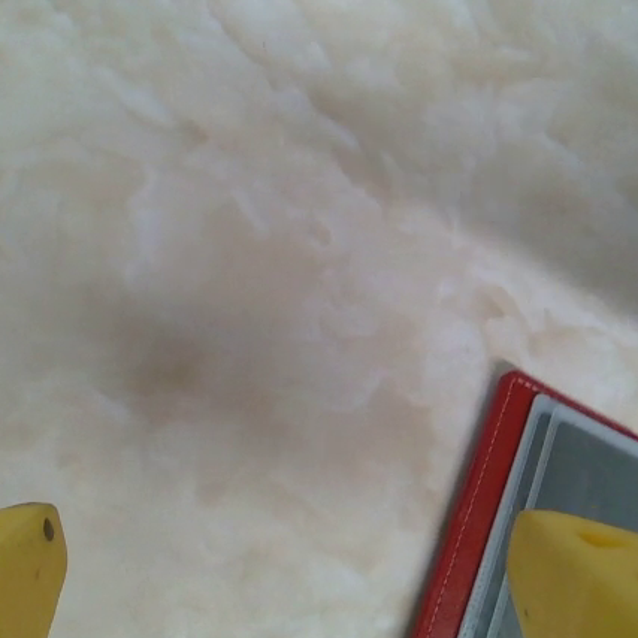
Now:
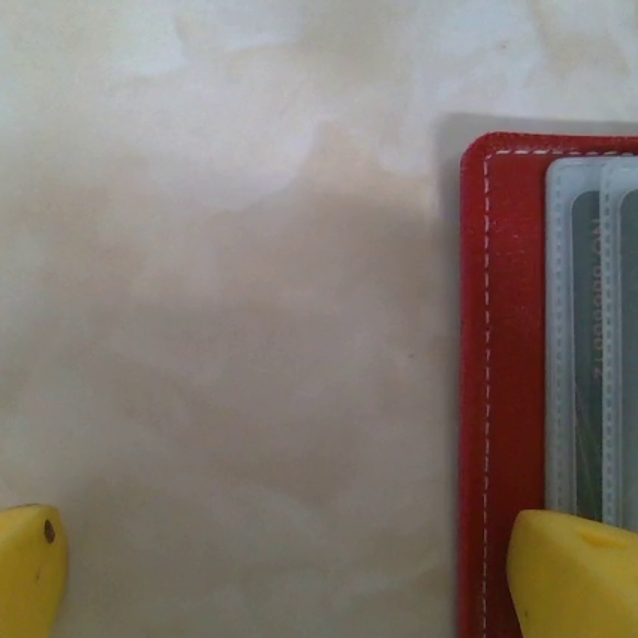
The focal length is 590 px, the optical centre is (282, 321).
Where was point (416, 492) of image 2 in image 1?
[414, 572]
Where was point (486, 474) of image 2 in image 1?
[450, 564]
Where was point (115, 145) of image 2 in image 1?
[285, 375]
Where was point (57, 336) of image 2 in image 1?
[244, 468]
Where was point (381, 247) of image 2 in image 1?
[406, 441]
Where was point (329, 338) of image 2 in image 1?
[377, 484]
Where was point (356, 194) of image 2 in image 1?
[396, 413]
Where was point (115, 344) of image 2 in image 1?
[273, 475]
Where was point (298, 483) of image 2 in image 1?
[355, 560]
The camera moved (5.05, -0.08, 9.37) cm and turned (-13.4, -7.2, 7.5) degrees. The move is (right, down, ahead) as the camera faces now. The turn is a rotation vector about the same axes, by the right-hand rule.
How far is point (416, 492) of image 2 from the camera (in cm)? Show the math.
Match in image 1: (414, 572)
Lens distortion: small
Corrected for the turn = (414, 572) rotated by (13.4, 7.2, -7.5) degrees = (506, 405)
Shift in x = 506 − 416 = 90 px
Pixels from centre = 506 − 282 = 224 px
Depth = (focal length × move right − pixels from centre × move ahead) / shift = (590 × 5.05 − 224 × 9.37) / 90 = (2979.5 − 2098.88) / 90 = 880.62 / 90 = 9.8 cm
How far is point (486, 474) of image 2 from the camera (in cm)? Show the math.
Match in image 1: (450, 564)
Lens distortion: small
Corrected for the turn = (450, 564) rotated by (13.4, 7.2, -7.5) degrees = (542, 394)
Shift in y = 394 − 474 = -80 px
Pixels from centre = 394 − 321 = 73 px
Depth = (focal length × move down − pixels from centre × move ahead) / shift = (590 × (-0.08) − 73 × 9.37) / (-80) = (-47.2 − 684.01) / (-80) = -731.21 / (-80) = 9.1 cm
